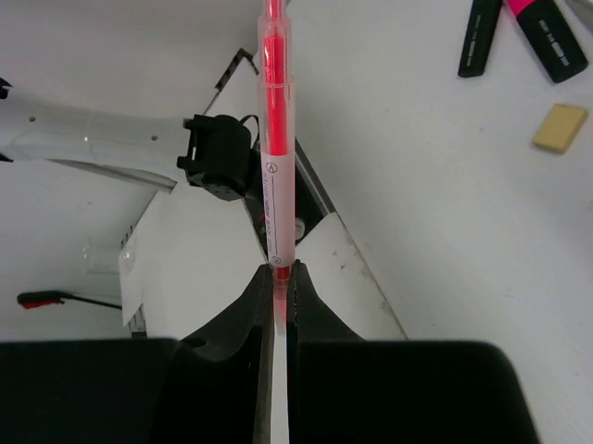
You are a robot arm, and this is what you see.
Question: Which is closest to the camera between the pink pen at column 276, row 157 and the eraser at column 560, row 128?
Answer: the pink pen

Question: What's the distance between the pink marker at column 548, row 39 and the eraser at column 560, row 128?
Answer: 7.6 centimetres

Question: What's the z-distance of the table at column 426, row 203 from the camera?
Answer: 34.9 centimetres

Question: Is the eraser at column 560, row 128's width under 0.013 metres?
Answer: no

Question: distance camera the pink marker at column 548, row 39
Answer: 28.5 centimetres

